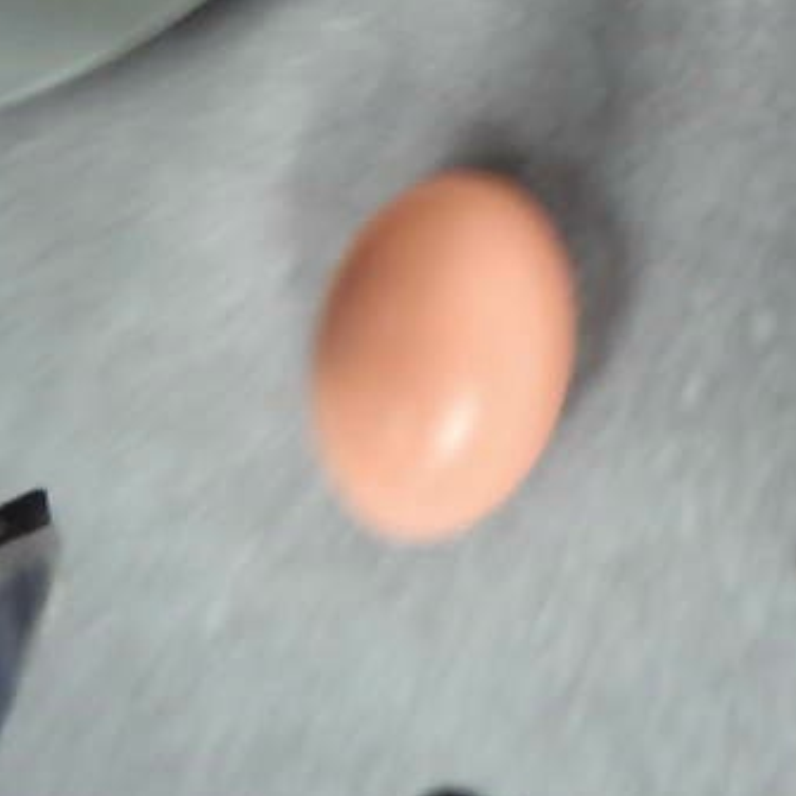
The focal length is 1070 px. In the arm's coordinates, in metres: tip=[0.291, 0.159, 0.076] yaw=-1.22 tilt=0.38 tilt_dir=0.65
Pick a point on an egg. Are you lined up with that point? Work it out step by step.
Egg: pixel (445, 333)
Spot straight below the gripper: (457, 475)
Gap right in the picture ≈ -0.003 m
Gap up in the picture ≈ 0.022 m
Picture right, in the arm's axes = (cos(yaw), sin(yaw)) = (cos(-1.22), sin(-1.22)) = (0.344, -0.939)
Picture up, in the arm's axes = (-sin(yaw), cos(yaw)) = (0.939, 0.344)
Move = gap right × picture right + gap up × picture up = -0.003 × (0.344, -0.939) + 0.022 × (0.939, 0.344) = (0.020, 0.010) m
Target = tip + move = (0.291, 0.159) + (0.020, 0.010) = (0.311, 0.169) m
Length of the move = √(0.020² + 0.010²) = 0.022 m
Lined up (within 0.02 m)? 0.022 ≥ 0.02, so no
